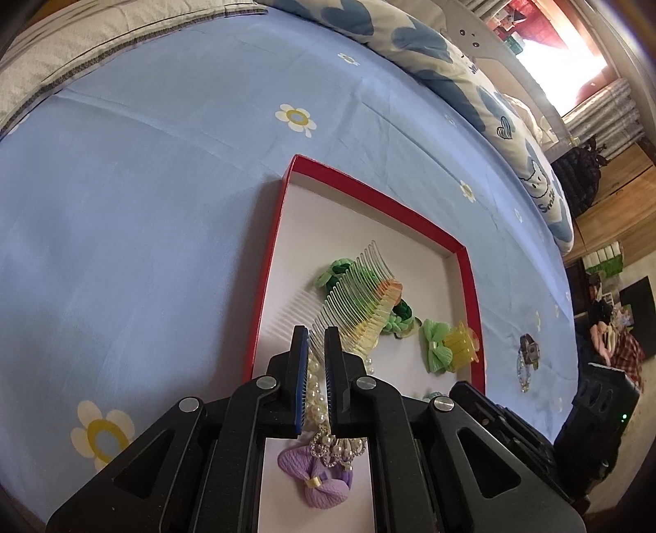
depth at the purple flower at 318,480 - 10.7 centimeters
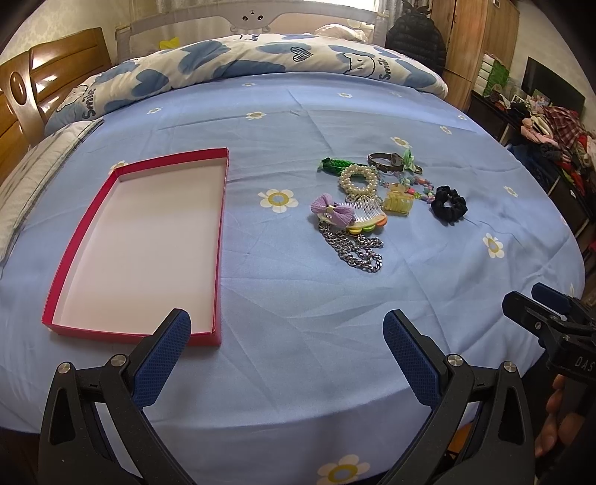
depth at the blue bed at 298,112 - 47.6 centimeters
